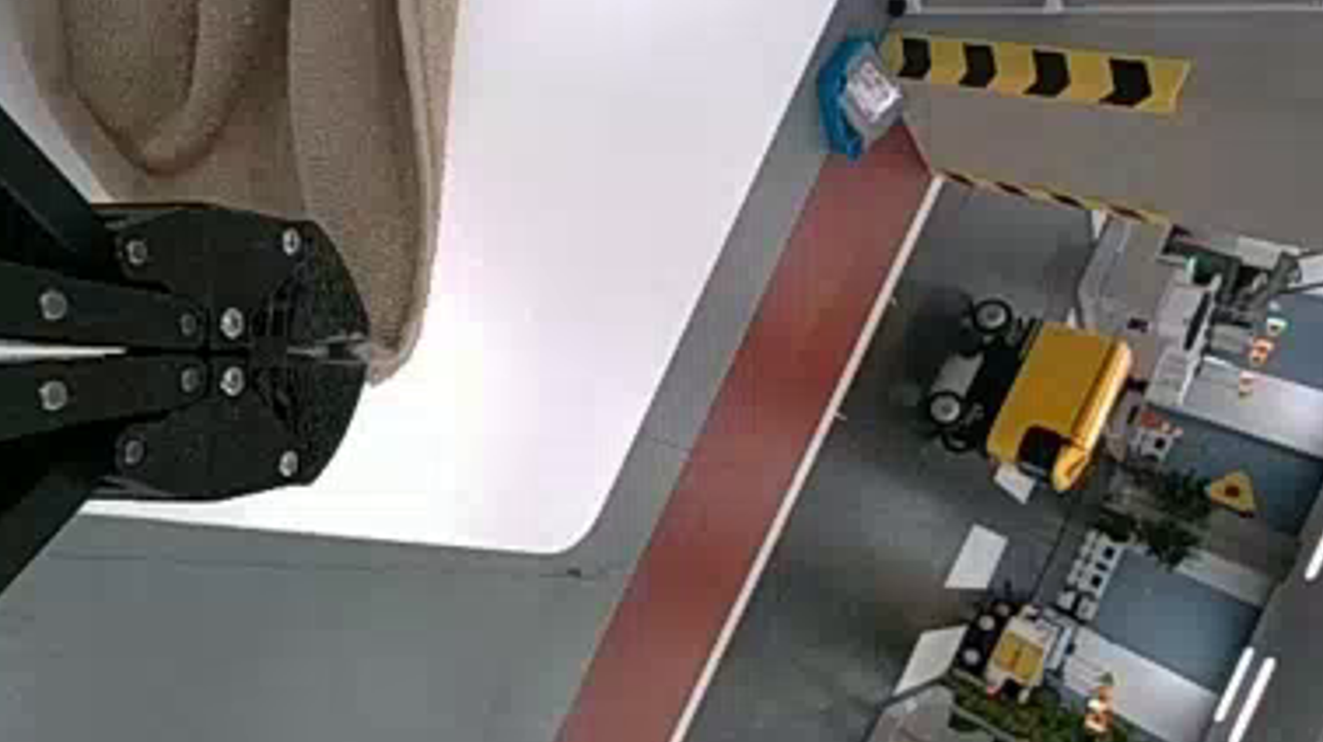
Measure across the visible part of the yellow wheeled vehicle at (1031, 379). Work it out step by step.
Physical span ≈ 72.4 cm
Edges: (1000, 460), (1053, 322)
Span in pixels = √((1053 − 1000)² + (460 − 322)²) = 148 px
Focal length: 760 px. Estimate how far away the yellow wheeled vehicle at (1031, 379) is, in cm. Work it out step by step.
Depth = focal length × physical span / span in pixels = 760 × 72.4 / 148 = 371.8 cm
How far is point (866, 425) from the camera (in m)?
3.417
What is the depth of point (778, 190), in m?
2.174
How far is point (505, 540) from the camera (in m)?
0.532
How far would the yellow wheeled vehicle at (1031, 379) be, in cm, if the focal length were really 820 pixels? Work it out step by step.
Depth = focal length × physical span / span in pixels = 820 × 72.4 / 148 = 401.1 cm
